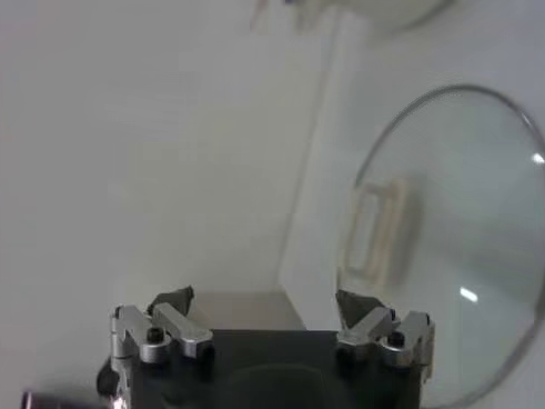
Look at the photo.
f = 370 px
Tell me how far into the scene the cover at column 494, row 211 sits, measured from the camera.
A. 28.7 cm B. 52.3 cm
A
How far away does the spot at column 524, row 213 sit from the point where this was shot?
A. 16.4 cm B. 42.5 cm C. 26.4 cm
C
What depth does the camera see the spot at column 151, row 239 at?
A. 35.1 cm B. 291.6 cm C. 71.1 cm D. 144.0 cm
C
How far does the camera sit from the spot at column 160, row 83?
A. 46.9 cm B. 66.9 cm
B
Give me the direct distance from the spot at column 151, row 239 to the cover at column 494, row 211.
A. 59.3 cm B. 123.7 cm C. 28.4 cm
A
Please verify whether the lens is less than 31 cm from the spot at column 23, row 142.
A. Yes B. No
B
